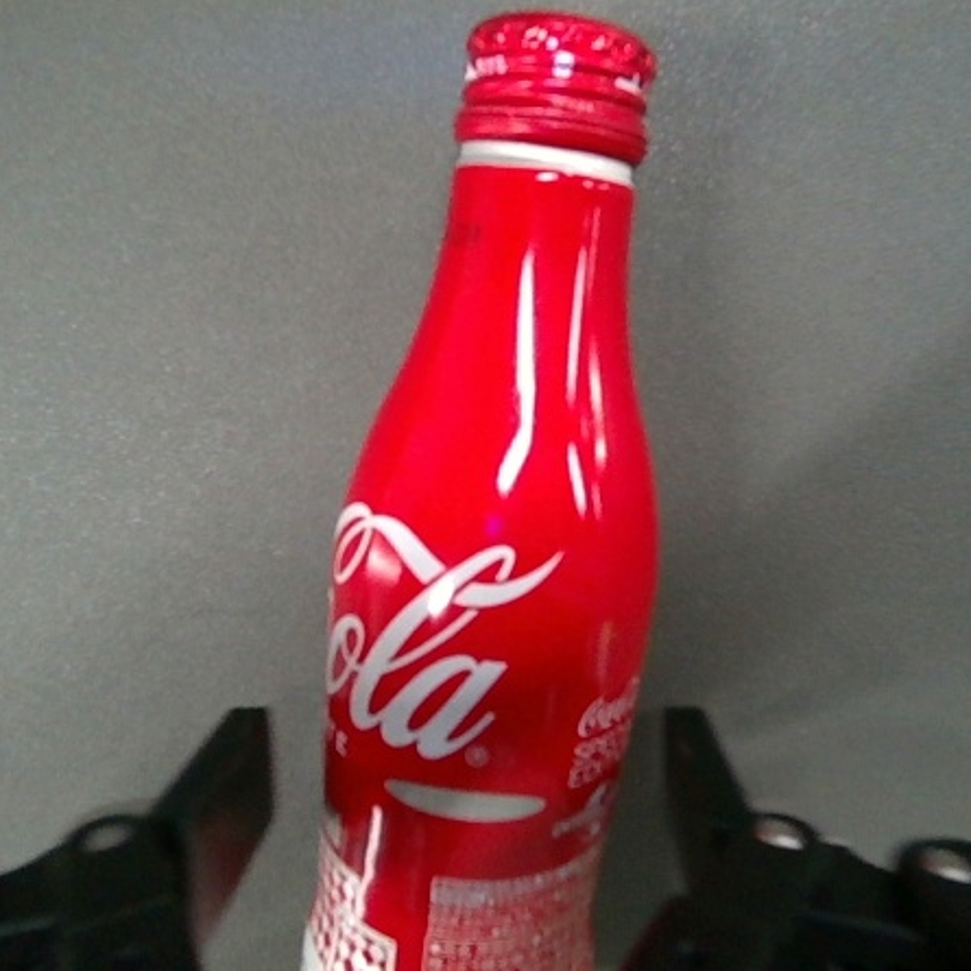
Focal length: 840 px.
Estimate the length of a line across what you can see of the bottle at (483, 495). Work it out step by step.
Actual size ≈ 4.5 cm
Endpoints: (351, 485), (654, 508)
Apparent size = √((654 - 351)² + (508 - 485)²) = 304 px
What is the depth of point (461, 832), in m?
0.12
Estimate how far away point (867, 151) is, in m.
0.15
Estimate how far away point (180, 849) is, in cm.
10.9
